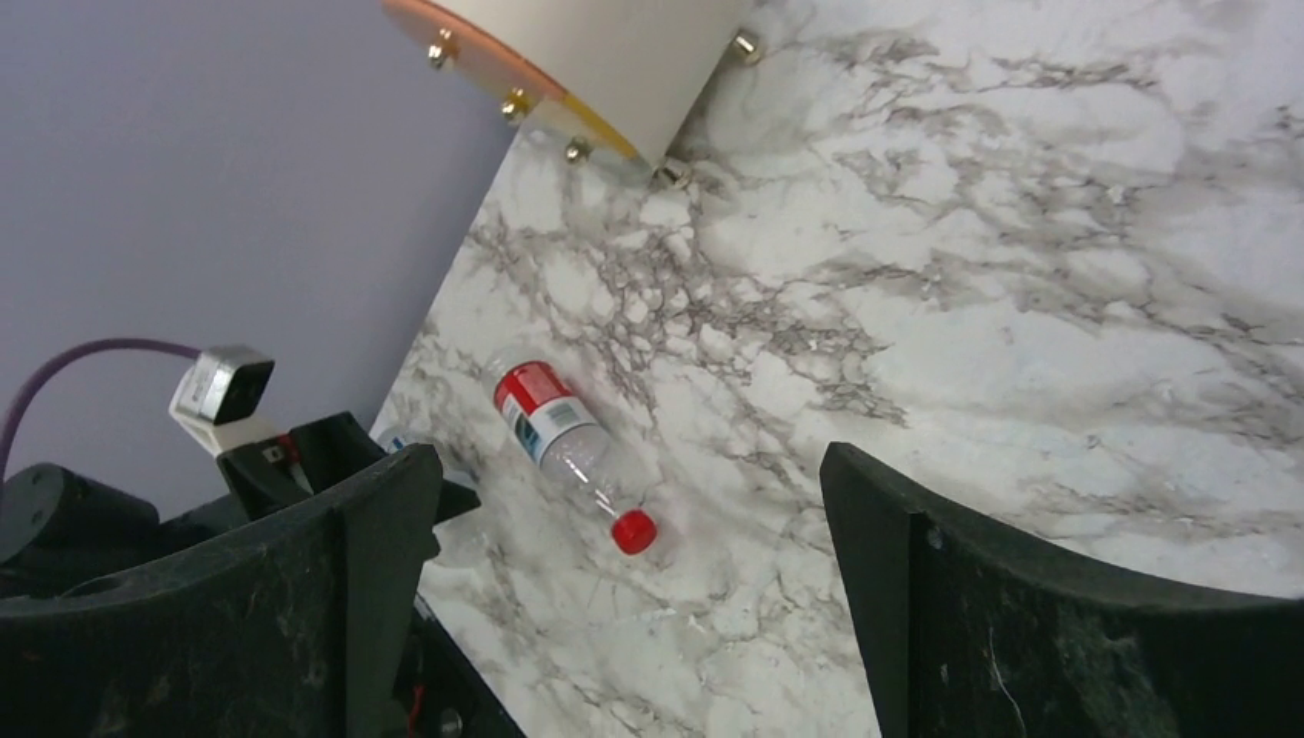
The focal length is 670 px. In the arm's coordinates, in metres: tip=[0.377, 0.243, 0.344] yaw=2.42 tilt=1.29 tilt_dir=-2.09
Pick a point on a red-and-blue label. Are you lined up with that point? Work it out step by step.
Red-and-blue label: at (535, 403)
Spot straight below the gripper: (953, 552)
Gap right in the picture ≈ -0.295 m
Gap up in the picture ≈ 0.132 m
Picture right, in the arm's axes = (cos(yaw), sin(yaw)) = (cos(2.42), sin(2.42)) = (-0.751, 0.661)
Picture up, in the arm's axes = (-sin(yaw), cos(yaw)) = (-0.661, -0.751)
Move = gap right × picture right + gap up × picture up = -0.295 × (-0.751, 0.661) + 0.132 × (-0.661, -0.751) = (0.134, -0.294) m
Target = tip + move = (0.377, 0.243) + (0.134, -0.294) = (0.511, -0.051) m
Length of the move = √(0.134² + (-0.294)²) = 0.323 m
Lined up (within 0.02 m)? 0.323 ≥ 0.02, so no
